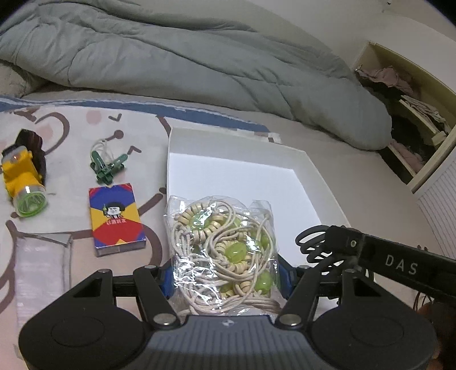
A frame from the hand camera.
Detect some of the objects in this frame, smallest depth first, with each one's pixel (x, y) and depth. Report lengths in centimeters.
- clear plastic packet: [223, 251], 13.5 cm
- green plastic clip: [105, 173], 24.9 cm
- white box: [201, 164], 34.6 cm
- gray blanket: [116, 45], 38.5 cm

